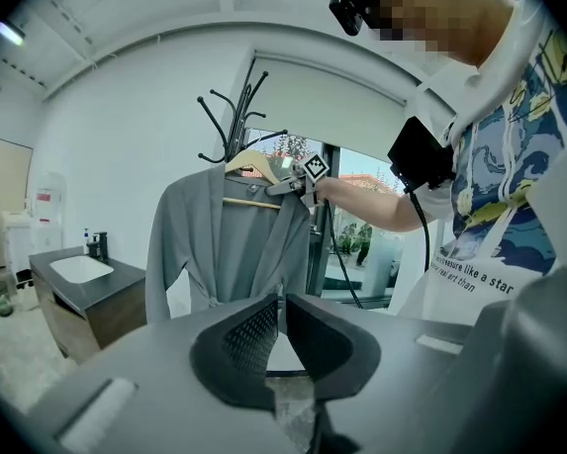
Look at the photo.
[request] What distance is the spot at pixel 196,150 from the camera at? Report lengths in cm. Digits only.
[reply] 71.7
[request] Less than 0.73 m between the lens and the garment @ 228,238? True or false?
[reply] true
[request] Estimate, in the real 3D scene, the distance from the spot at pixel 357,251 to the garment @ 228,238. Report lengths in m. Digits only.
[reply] 1.265
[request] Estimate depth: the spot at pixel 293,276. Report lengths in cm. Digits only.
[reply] 49.4
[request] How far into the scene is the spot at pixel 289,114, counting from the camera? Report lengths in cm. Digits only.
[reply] 89.8
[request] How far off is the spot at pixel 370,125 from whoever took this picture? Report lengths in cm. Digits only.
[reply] 98.8
